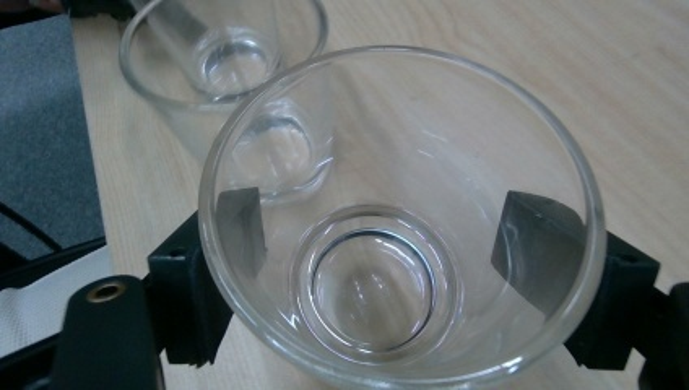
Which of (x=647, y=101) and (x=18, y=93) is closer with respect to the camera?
(x=647, y=101)

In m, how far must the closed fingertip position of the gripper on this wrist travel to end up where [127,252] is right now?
0.134

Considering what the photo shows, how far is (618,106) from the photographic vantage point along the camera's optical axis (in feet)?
0.675

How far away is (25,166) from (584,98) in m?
1.255

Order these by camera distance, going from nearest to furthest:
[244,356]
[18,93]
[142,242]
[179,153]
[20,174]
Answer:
[244,356], [142,242], [179,153], [20,174], [18,93]

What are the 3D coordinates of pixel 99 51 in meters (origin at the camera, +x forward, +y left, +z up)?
(0.248, 0.173, 0.102)

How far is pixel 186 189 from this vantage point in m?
0.190

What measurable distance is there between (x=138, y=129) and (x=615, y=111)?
0.282m

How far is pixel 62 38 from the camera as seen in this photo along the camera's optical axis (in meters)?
1.201

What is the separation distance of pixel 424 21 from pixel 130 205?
0.223 m

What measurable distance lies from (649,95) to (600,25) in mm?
65

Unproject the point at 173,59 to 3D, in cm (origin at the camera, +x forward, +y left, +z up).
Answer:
(23.0, 11.2, 8.9)

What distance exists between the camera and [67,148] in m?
0.978

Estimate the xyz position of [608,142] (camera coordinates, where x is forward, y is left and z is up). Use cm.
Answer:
(19.4, -14.7, 2.9)

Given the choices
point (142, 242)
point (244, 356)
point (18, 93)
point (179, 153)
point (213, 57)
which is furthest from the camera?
point (18, 93)

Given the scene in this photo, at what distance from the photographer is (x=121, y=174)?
0.647ft

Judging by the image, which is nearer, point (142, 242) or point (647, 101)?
point (142, 242)

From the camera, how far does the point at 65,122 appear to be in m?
1.021

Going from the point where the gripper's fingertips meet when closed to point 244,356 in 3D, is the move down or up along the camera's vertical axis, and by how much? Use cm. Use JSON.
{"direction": "down", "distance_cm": 6.2}

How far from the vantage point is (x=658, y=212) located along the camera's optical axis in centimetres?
17.3

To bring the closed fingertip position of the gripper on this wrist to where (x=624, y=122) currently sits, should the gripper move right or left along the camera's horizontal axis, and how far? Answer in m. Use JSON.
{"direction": "right", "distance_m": 0.151}

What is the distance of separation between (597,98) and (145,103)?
277 millimetres

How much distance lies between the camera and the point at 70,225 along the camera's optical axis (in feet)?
2.844

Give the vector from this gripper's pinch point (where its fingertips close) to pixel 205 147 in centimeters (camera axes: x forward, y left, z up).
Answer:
(8.6, 8.7, 3.3)

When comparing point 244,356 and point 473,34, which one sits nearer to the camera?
point 244,356

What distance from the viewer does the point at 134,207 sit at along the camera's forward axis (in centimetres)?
18.7

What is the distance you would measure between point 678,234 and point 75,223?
42.63 inches
